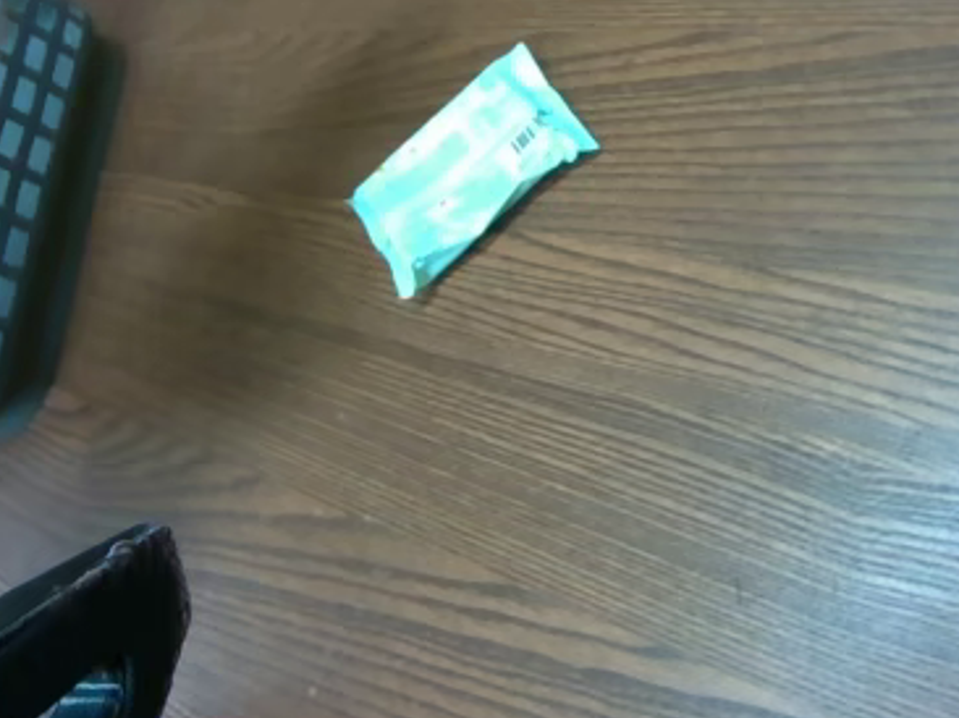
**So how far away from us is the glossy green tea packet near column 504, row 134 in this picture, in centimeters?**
44.7 cm.

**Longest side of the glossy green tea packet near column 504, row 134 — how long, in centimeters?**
12.8 cm.

